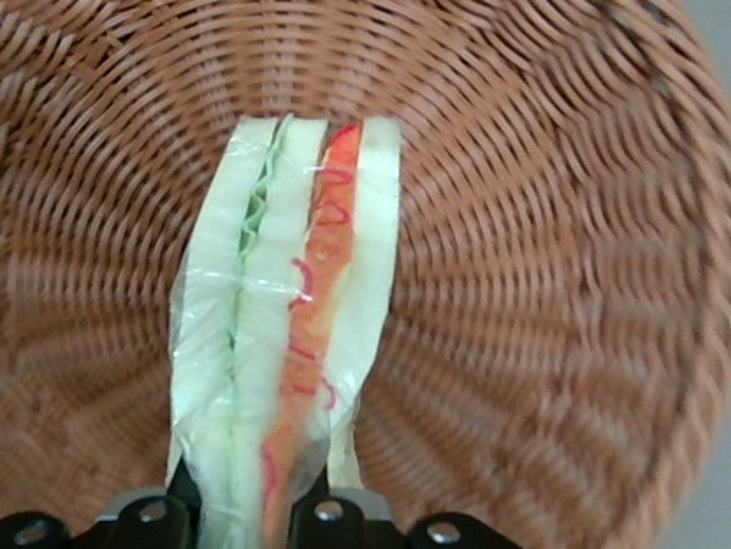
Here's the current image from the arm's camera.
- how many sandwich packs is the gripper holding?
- The gripper is holding one sandwich pack.
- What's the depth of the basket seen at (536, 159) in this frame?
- 24.6 centimeters
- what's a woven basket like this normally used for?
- holding or carrying things
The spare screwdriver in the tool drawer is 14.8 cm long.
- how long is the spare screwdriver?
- The spare screwdriver is 14.8 cm long.
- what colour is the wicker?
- The wicker is brown.
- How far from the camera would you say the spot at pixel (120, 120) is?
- 23.9 centimeters
